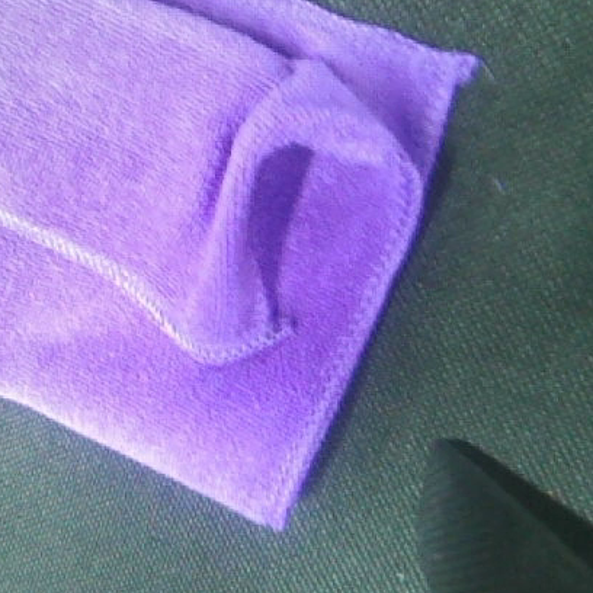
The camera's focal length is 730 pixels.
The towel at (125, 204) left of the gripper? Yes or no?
yes
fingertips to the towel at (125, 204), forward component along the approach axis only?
approx. 9.9 centimetres
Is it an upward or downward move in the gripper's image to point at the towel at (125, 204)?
up
